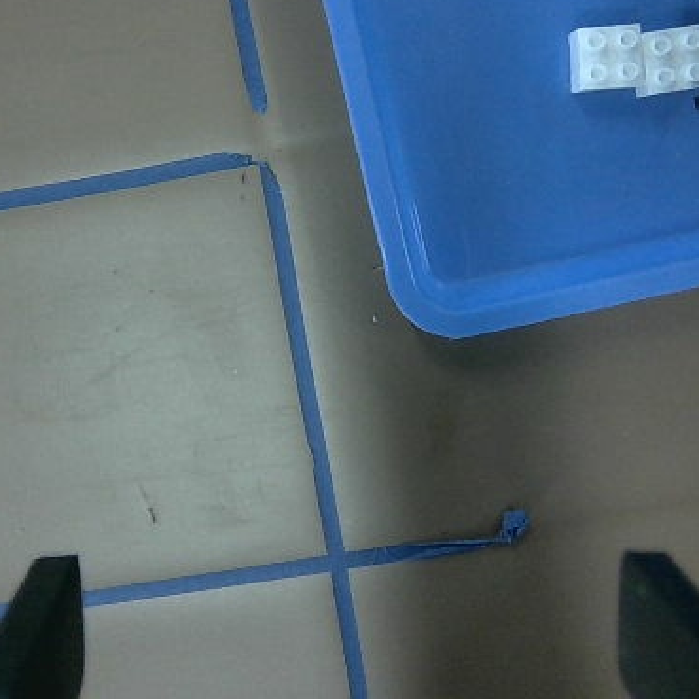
Seen from the wrist camera, the block at x=605, y=53 sits off the gripper axis vertically, at 124 mm up.
Measured along the approach axis, the fingertips are short of the block at x=605, y=53 by 315 mm.
The TCP must translate sideways to align with the block at x=605, y=53, by 151 mm right.
